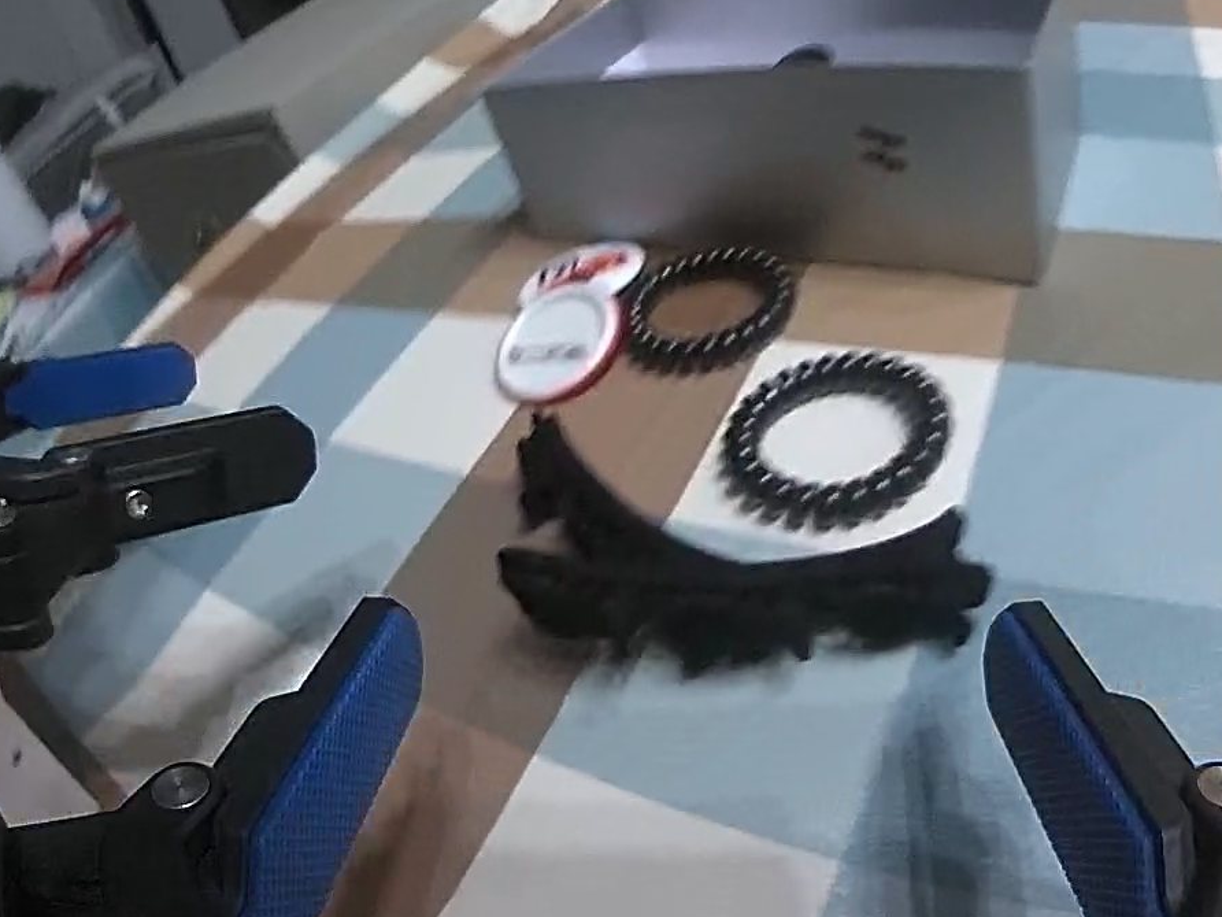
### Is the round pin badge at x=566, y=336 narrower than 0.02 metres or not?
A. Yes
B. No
B

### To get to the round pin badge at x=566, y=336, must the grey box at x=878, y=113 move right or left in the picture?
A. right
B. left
B

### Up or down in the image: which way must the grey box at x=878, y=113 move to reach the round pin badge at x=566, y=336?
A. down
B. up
A

